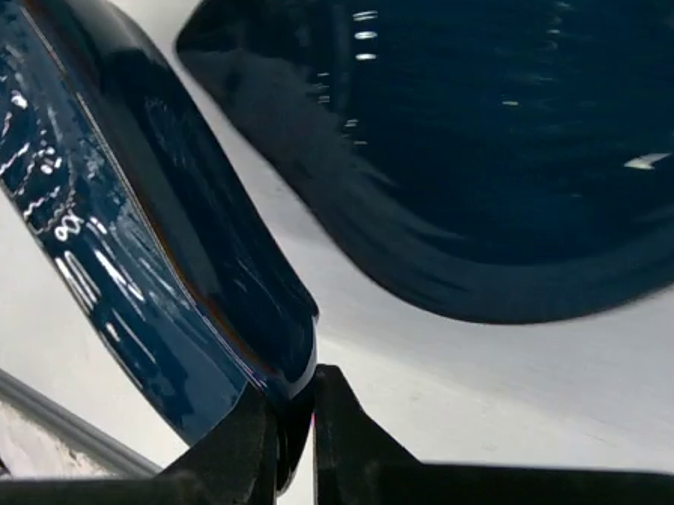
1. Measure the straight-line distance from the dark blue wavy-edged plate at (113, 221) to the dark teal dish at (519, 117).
13.5 cm
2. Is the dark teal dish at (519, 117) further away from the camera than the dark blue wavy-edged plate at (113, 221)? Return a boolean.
true
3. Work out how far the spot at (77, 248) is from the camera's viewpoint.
13.2 cm
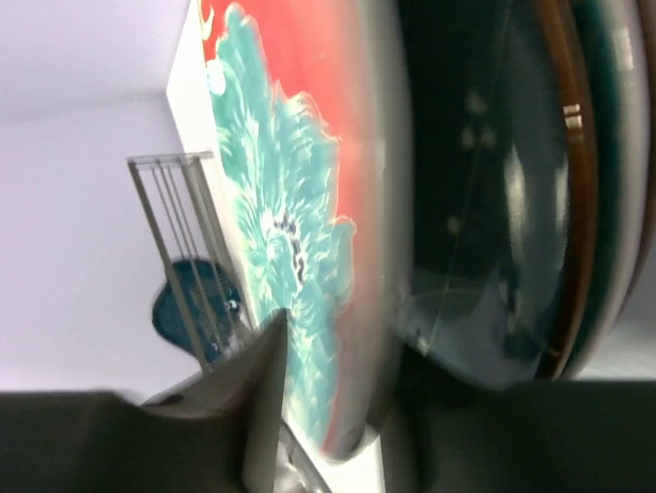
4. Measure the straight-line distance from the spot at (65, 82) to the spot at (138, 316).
48.8 cm
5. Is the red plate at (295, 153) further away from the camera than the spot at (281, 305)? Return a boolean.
false
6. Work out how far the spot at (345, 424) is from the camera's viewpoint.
11.0 cm
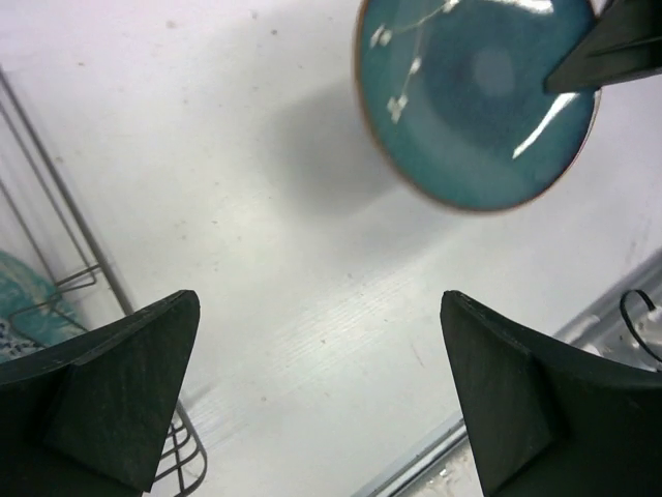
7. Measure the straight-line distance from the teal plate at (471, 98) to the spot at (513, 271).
27.9 cm
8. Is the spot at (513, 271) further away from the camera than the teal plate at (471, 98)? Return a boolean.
true
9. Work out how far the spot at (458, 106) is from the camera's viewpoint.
30.0 cm
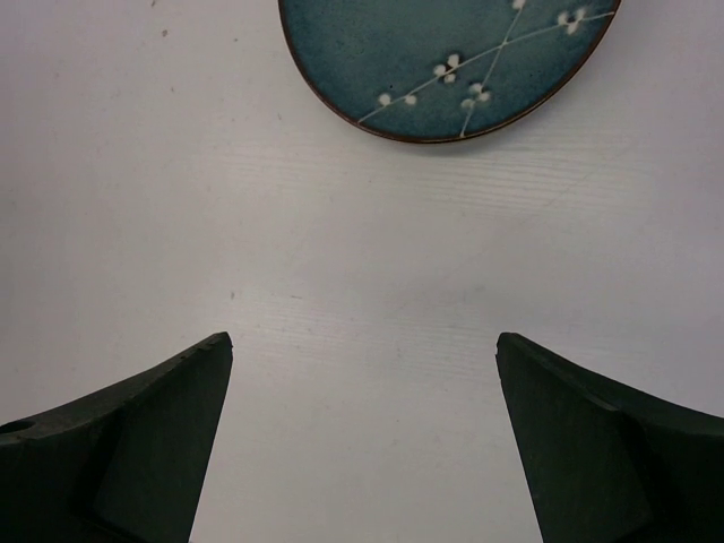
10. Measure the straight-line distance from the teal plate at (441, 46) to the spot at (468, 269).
15.4 cm
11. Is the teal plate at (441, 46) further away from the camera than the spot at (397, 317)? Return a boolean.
false
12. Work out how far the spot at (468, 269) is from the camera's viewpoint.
33.0 cm
